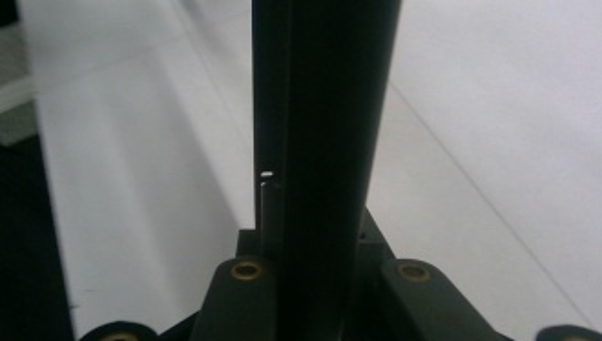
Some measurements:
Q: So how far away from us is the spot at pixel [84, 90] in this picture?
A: Roughly 24.6 centimeters from the viewpoint.
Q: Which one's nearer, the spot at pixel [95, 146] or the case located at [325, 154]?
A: The case located at [325, 154] is in front.
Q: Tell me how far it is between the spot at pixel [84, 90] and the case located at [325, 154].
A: I'd say 24.3 centimeters.
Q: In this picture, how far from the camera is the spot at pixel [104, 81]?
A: Approximately 25.0 centimeters.
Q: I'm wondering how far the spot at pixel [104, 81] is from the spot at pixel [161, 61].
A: It's about 3.9 centimeters.
